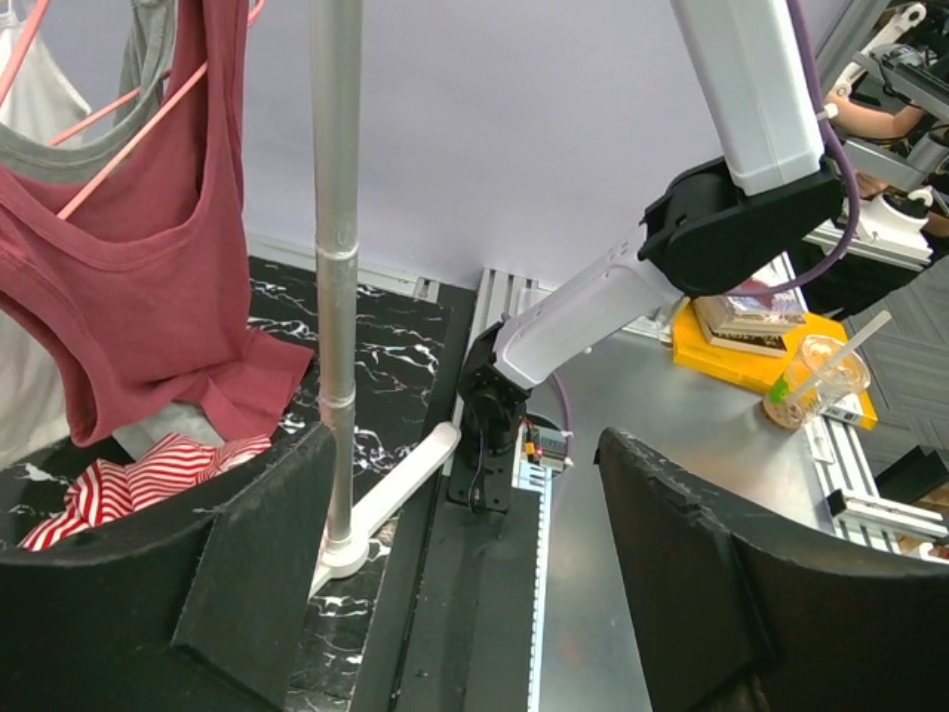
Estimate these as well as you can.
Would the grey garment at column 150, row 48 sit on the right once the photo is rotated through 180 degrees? yes
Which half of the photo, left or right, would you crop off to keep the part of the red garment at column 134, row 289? right
